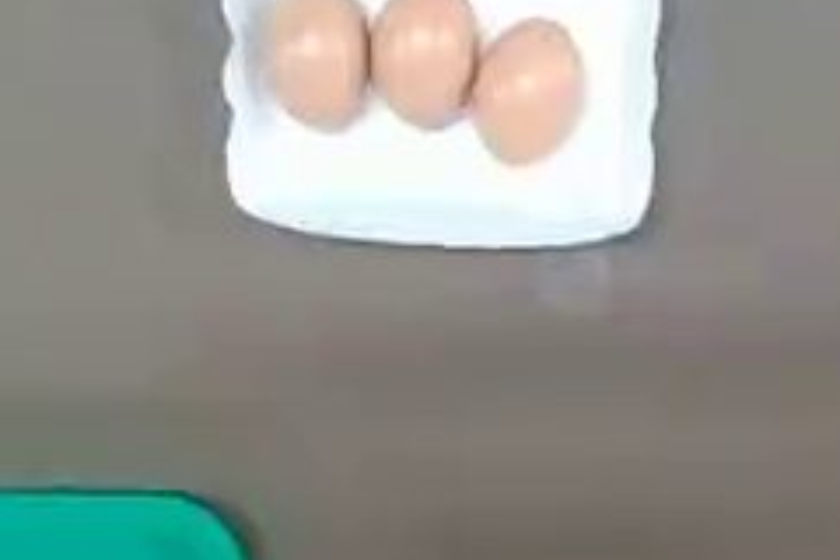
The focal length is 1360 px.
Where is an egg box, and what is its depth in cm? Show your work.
Position in the image: (383, 180)
Opposite edges: (225, 80), (656, 80)
Size in pixels = 656 - 225 = 431 px
Physical size ~ 17.5 cm
Depth = focal length * physical size / size in pixels = 1360 * 17.5 / 431 = 55.2 cm
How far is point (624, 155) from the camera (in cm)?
55.8
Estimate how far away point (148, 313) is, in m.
0.593
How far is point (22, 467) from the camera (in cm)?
61.3
